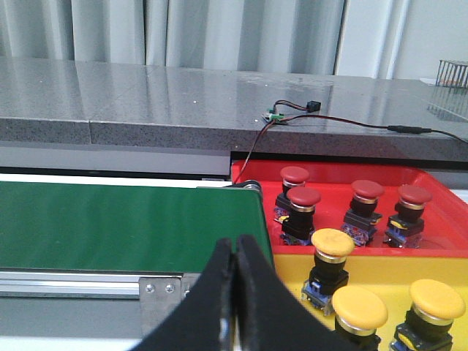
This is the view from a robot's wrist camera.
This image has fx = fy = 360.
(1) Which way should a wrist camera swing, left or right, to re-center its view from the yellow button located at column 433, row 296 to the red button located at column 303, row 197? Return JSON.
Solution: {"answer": "left"}
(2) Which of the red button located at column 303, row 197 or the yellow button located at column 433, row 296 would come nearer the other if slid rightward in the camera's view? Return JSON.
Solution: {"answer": "the red button"}
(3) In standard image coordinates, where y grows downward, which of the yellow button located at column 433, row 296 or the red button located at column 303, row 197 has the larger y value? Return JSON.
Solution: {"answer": "the yellow button"}
